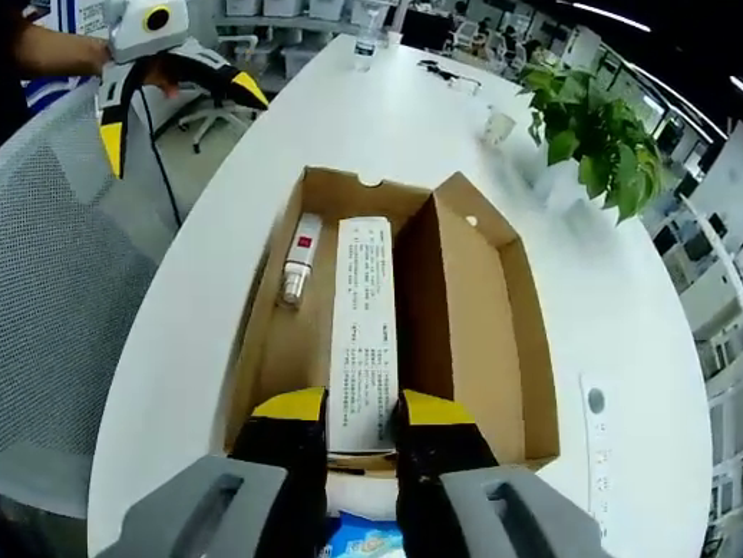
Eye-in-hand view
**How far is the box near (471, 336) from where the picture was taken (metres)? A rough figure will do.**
Around 0.25 metres

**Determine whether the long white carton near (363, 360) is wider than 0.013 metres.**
Yes

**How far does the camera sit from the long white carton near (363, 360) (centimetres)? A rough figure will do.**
Around 11 centimetres

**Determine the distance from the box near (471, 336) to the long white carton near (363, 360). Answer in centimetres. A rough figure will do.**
Around 17 centimetres

